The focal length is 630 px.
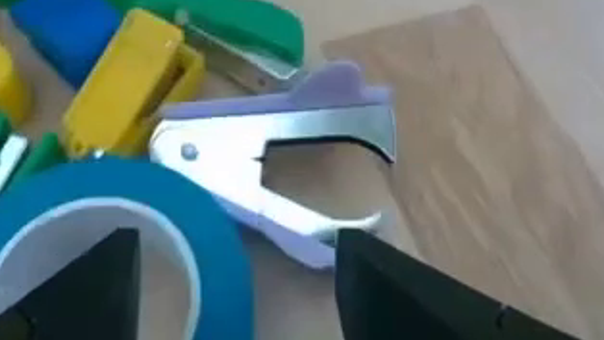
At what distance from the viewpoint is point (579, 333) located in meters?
0.14

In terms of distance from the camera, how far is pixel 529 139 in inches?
6.37

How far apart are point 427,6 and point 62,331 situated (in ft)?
0.48

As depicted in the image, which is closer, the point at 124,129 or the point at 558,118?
the point at 124,129

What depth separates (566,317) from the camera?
5.53 inches

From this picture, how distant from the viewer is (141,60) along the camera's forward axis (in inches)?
5.57

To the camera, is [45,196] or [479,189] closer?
[45,196]

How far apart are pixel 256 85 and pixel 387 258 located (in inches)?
3.01

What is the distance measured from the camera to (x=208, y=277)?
0.376 ft

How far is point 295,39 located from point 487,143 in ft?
0.17

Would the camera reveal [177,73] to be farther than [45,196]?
Yes

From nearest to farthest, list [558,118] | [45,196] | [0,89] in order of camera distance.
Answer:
[45,196], [0,89], [558,118]

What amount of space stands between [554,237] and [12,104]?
0.13m

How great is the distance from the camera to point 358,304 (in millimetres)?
99

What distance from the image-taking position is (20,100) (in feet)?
0.50

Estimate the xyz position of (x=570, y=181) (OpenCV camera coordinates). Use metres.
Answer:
(0.060, 0.002, 0.156)

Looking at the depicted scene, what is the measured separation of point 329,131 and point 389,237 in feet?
0.09

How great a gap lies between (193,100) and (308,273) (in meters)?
0.05

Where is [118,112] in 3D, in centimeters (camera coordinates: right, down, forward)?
(-4.3, -1.3, 14.0)

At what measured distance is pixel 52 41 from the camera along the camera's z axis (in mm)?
147

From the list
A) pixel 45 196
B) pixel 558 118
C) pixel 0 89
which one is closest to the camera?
pixel 45 196

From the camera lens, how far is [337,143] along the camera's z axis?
145 mm

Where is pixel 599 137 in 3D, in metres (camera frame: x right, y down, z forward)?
(0.069, -0.008, 0.163)
